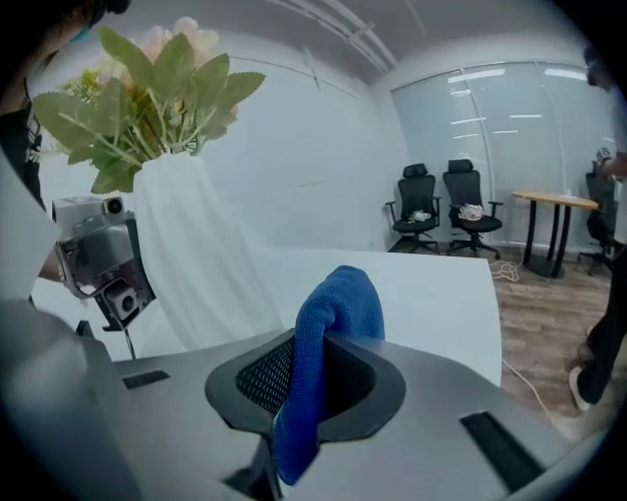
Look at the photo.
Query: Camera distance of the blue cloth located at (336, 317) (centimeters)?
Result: 8.4 cm
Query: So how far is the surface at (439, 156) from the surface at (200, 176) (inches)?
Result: 100.1 in
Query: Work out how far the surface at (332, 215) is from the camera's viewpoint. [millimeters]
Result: 1199 mm
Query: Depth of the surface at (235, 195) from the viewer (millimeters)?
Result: 735 mm
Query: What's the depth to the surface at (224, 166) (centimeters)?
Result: 67.9 cm
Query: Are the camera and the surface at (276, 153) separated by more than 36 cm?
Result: yes
